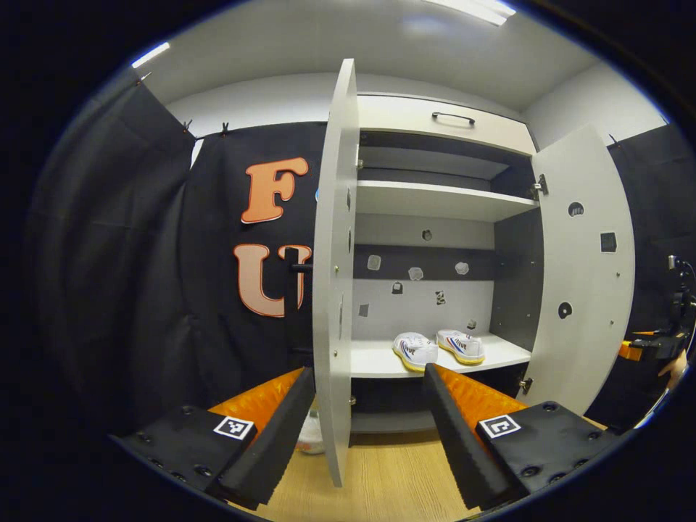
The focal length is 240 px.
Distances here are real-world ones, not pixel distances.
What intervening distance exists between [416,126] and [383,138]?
0.10 metres

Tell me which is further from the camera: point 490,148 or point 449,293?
point 449,293

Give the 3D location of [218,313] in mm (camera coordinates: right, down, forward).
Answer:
(-562, 250, 864)

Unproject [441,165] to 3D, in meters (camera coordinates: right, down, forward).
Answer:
(0.307, -0.370, 0.677)

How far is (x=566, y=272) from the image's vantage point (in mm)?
361

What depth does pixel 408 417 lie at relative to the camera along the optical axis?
1.585 feet

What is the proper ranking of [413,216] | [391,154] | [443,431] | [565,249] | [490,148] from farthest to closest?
[413,216], [391,154], [490,148], [565,249], [443,431]

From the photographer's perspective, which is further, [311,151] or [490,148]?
[311,151]

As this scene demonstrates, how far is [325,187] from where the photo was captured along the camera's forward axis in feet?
0.66

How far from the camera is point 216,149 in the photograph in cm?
89.7

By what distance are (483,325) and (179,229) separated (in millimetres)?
1338

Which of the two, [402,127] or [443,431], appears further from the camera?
[402,127]

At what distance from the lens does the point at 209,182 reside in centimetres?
88.0

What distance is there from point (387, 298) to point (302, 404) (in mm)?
656

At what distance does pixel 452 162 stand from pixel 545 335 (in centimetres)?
65.6

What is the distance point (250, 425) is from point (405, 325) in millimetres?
733

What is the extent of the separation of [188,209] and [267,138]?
51.2 centimetres

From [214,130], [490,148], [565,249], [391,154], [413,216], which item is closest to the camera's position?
[565,249]

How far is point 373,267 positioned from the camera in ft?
2.48

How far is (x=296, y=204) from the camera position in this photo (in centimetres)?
86.8

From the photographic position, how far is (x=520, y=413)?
2.21 inches

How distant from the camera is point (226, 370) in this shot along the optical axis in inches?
31.58

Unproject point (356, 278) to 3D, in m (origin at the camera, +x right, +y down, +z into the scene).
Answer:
(0.027, 0.063, 0.756)
